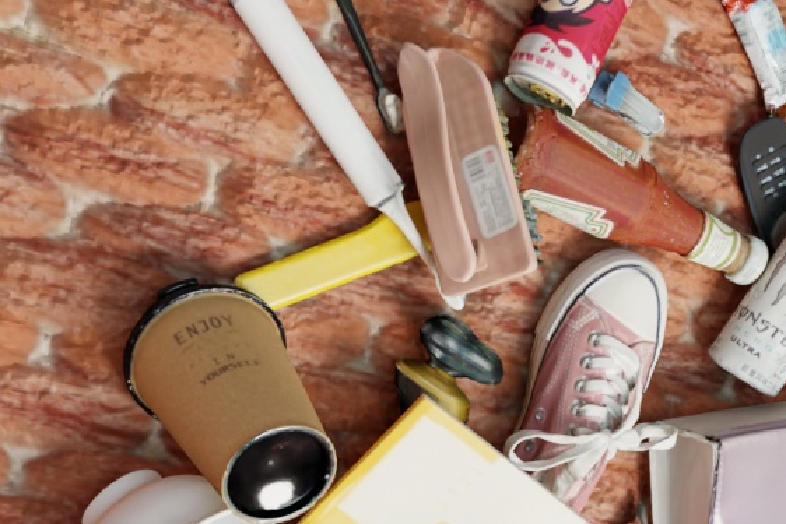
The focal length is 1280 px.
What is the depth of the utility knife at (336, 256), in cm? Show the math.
Edges: (251, 292), (402, 232)
Actual size parallel to the image plane ≈ 9.8 cm
Size in pixels = √((402 − 251)² + (292 − 232)²) = 162 px
Depth = focal length × actual size ÷ size in pixels = 1280 × 9.8 ÷ 162 = 77.4 cm
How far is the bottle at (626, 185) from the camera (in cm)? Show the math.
Edges: (519, 145), (765, 267)
Actual size parallel to the image plane ≈ 18.2 cm
Size in pixels = √((765 − 519)² + (267 − 145)²) = 275 px
Depth = focal length × actual size ÷ size in pixels = 1280 × 18.2 ÷ 275 = 84.7 cm
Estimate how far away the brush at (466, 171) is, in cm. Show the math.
Edges: (412, 43), (476, 292)
Actual size parallel to the image plane ≈ 15.1 cm
Size in pixels = √((476 − 412)² + (292 − 43)²) = 257 px
Depth = focal length × actual size ÷ size in pixels = 1280 × 15.1 ÷ 257 = 75.2 cm
